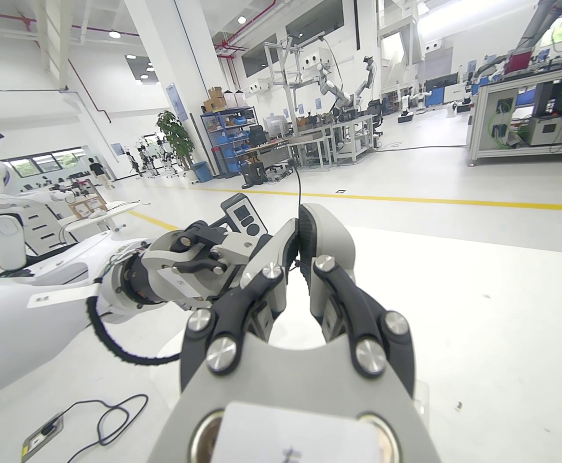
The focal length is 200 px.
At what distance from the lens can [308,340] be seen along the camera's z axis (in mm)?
356

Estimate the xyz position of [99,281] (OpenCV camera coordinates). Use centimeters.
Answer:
(-17.6, 5.7, 17.4)

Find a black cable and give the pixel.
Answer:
(110, 411)

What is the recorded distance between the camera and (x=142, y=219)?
3471 mm

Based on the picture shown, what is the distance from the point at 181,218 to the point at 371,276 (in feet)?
11.013

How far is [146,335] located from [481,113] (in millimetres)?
3950

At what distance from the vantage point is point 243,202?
0.250m

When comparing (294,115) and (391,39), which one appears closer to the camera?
(294,115)

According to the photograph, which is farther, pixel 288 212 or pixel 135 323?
pixel 288 212

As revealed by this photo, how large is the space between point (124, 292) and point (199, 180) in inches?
229.78

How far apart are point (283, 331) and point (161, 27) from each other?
612.2 centimetres

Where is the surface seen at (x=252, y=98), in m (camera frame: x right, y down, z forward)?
(-1.400, -3.632, 5.981)

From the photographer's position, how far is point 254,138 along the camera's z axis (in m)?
4.456

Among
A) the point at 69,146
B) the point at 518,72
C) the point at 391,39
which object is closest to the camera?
the point at 518,72

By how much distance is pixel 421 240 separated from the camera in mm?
529

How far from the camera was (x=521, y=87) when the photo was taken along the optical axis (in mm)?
2148

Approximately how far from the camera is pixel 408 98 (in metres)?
5.233

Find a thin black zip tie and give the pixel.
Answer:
(300, 192)

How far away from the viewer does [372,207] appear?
2.188m
